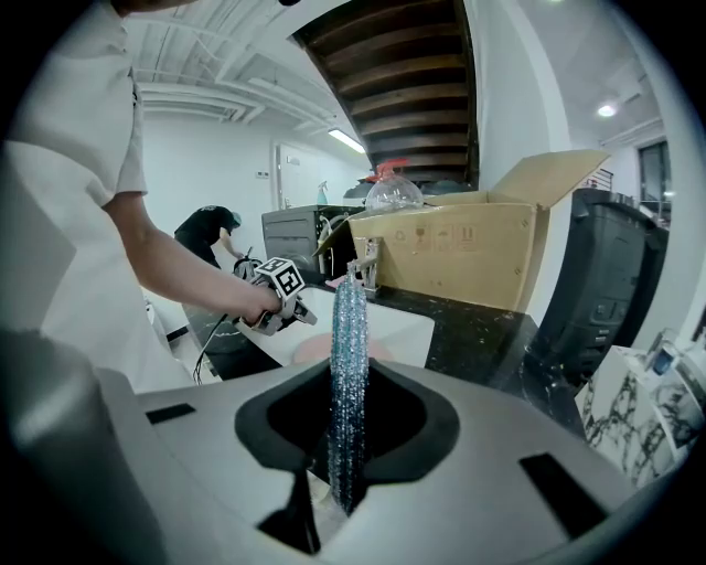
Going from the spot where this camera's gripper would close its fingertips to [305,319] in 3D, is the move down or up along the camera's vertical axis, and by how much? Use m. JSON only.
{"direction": "down", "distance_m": 0.046}

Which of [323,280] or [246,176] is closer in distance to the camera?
[323,280]

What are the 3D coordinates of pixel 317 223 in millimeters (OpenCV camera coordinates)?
(-185, -285, 813)

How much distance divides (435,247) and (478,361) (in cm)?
29.7

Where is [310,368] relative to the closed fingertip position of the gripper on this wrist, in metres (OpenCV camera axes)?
(-0.018, -0.002, -0.019)

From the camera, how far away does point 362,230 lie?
0.535 m

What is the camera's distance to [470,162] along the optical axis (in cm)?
146.1

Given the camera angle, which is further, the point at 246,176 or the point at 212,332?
the point at 246,176

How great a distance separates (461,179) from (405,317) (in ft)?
7.340

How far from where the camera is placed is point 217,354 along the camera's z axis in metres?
0.254

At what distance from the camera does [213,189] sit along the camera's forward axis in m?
1.521

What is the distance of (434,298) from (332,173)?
11.592 ft

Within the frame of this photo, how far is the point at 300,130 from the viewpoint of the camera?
218.5cm

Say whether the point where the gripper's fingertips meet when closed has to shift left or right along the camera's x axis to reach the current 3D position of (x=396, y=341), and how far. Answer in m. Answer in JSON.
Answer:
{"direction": "right", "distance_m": 0.095}

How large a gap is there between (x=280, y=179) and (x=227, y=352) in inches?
108.99

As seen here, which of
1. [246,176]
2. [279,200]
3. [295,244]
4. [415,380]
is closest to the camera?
[415,380]

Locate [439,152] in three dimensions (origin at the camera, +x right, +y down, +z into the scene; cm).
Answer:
(101.7, -149.7, 156.0)

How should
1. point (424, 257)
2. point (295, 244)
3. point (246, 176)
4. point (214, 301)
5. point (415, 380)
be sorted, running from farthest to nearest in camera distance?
point (246, 176)
point (295, 244)
point (424, 257)
point (214, 301)
point (415, 380)

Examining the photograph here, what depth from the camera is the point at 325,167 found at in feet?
9.567

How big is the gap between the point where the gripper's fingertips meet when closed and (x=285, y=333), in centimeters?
29.2

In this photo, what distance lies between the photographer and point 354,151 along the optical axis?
3.451 metres

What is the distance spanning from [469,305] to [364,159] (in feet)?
15.362

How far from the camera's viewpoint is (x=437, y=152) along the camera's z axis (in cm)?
157.3

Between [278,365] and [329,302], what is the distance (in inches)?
10.60

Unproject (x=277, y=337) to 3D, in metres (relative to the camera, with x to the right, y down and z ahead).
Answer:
(-0.166, 0.126, 0.334)

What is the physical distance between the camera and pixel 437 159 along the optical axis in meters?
1.613

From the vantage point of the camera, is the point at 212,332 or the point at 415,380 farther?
the point at 212,332
